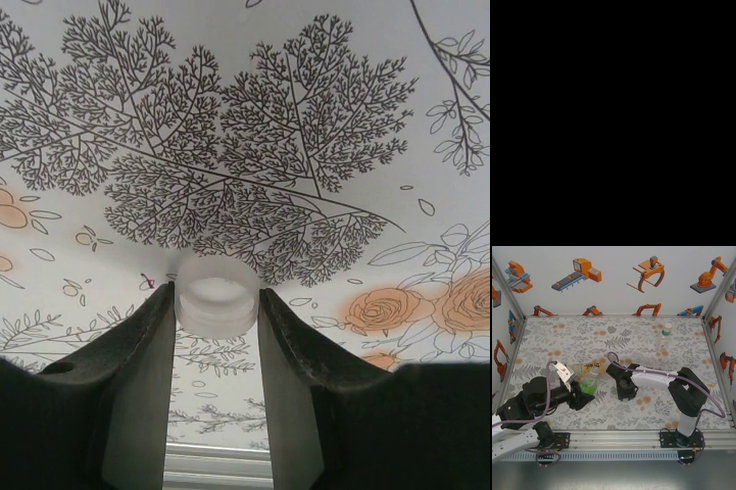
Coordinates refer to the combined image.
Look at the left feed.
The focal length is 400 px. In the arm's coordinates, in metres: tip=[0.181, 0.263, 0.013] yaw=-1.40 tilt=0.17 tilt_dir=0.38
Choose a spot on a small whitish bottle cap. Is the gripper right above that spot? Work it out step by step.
Small whitish bottle cap: at (216, 296)
Where the gripper would land: (217, 294)
Offset right in the picture ≈ -0.001 m
Offset up in the picture ≈ 0.001 m
Picture right, in the arm's axes = (cos(yaw), sin(yaw)) = (cos(-1.40), sin(-1.40)) = (0.170, -0.985)
Picture up, in the arm's axes = (-sin(yaw), cos(yaw)) = (0.985, 0.170)
Move = offset right · picture right + offset up · picture up = -0.001 · (0.170, -0.985) + 0.001 · (0.985, 0.170) = (0.001, 0.001) m
New position = tip + move = (0.181, 0.263) + (0.001, 0.001) = (0.182, 0.264) m
Distance to move = √(0.001² + 0.001²) = 0.001 m
Lined up (within 0.02 m)? 0.001 < 0.02, so yes
